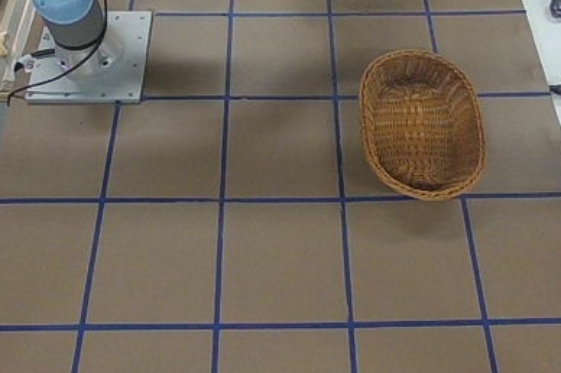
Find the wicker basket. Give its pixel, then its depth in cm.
(422, 116), 113.3 cm
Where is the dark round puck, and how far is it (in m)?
(558, 7), 1.385 m
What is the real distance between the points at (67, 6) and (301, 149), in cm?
54.1
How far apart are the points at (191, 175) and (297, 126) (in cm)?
24.6
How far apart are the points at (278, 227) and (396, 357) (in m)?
0.309
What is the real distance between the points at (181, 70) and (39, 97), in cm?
31.5
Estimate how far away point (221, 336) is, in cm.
93.6
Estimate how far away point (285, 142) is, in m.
1.125
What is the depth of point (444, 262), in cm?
99.9
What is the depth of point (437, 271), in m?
0.991
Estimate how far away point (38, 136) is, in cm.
113.1
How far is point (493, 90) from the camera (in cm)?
118.3
